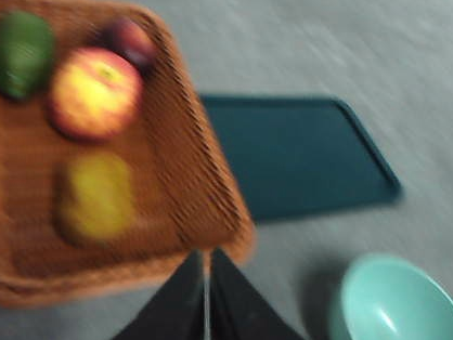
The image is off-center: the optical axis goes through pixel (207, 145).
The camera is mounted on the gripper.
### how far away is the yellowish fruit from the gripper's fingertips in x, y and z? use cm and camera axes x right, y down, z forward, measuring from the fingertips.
-7.8, 0.7, 21.5

